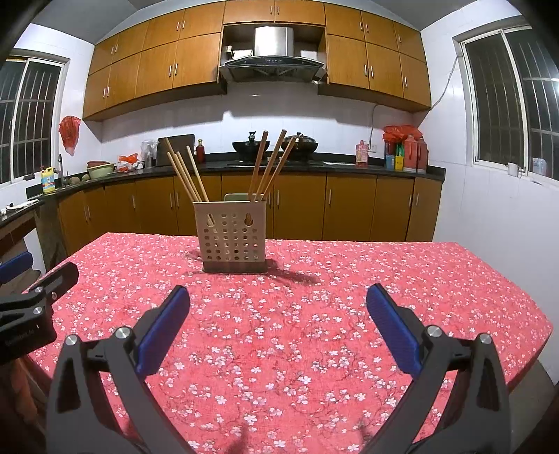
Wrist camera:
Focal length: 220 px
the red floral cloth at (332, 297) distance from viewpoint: 34 cm
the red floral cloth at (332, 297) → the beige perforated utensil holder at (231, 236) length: 21 cm
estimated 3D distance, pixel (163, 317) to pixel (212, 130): 211 cm
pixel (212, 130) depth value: 185 cm
